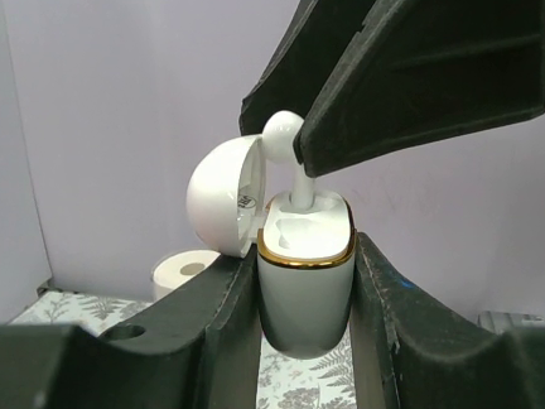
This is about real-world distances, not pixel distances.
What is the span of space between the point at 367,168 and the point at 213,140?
0.23 meters

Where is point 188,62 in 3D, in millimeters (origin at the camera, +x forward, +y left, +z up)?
(717, 120, 205)

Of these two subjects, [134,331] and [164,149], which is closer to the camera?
[134,331]

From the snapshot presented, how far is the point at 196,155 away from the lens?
2.536ft

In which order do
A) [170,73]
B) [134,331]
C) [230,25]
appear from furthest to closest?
[170,73], [230,25], [134,331]

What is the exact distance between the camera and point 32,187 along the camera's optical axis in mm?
866

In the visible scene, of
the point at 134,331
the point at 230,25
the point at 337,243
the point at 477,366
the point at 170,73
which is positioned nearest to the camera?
the point at 477,366

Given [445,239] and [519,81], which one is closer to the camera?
[519,81]

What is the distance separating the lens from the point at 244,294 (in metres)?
0.10

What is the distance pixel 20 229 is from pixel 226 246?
842mm

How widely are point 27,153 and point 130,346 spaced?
871 millimetres

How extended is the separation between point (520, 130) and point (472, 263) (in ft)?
0.70

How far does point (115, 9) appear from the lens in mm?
712

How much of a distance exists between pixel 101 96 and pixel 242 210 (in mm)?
729

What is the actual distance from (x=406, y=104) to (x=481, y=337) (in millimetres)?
78

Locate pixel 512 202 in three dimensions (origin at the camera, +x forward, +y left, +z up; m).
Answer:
(0.686, -0.346, 0.002)

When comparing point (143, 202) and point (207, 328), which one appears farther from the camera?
point (143, 202)

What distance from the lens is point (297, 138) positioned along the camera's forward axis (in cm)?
12.5

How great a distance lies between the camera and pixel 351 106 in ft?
0.41

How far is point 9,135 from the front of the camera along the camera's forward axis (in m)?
0.80

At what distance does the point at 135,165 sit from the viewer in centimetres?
80.6

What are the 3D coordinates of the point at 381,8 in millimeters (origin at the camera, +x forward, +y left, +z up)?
(126, -29, 52)

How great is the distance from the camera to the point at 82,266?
0.91 meters
